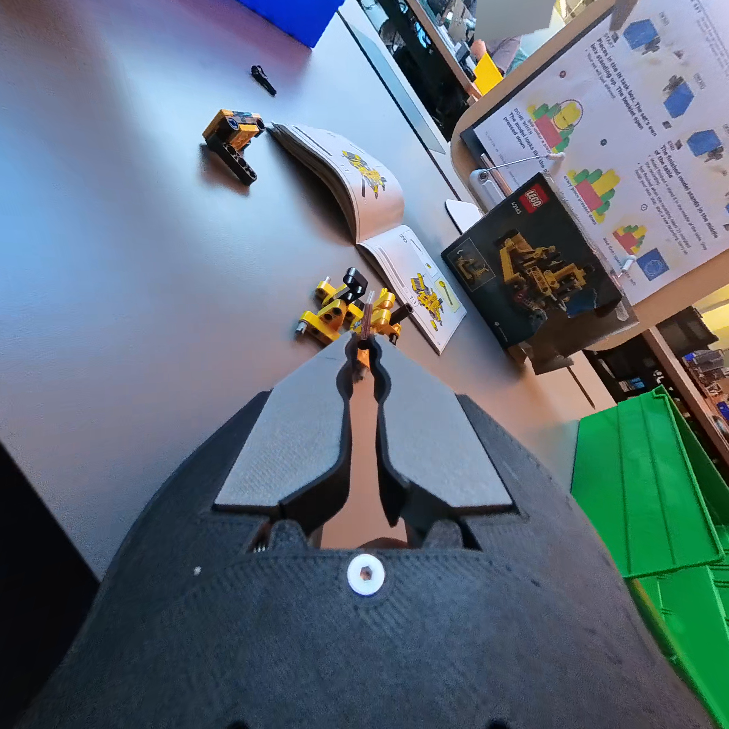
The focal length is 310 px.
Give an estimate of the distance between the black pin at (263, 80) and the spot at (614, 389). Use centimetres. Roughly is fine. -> 238 cm.
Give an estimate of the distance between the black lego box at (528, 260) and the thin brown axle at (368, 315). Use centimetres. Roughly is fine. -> 25 cm.
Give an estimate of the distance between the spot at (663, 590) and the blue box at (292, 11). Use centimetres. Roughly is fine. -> 78 cm.
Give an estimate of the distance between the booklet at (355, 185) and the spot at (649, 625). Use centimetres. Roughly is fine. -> 39 cm.
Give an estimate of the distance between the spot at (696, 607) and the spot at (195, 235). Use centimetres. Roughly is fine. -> 59 cm.
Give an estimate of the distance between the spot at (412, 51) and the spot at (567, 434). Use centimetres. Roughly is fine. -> 208 cm.
